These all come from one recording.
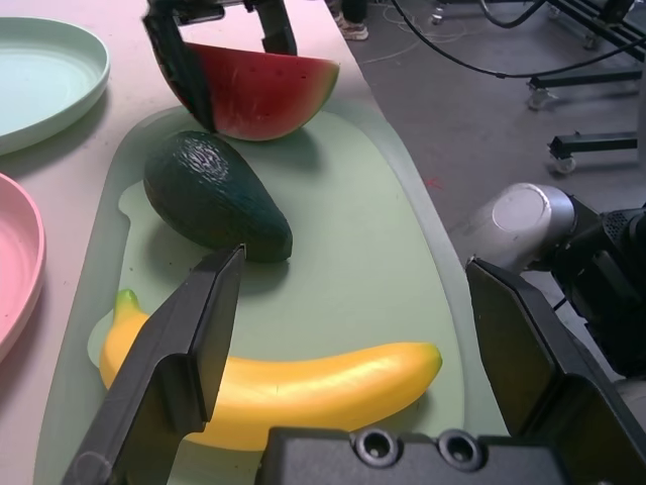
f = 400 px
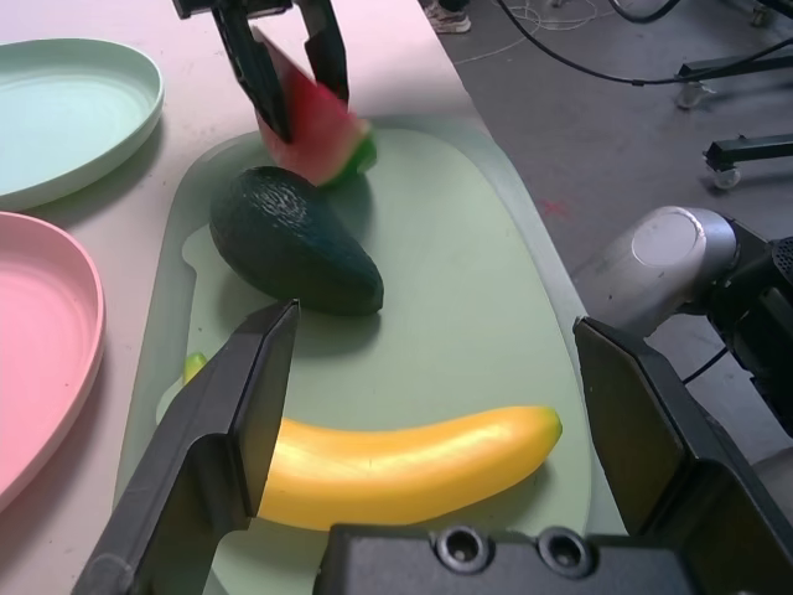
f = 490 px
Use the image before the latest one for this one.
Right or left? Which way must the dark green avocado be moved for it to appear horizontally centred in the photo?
right
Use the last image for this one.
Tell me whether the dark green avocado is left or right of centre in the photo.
left
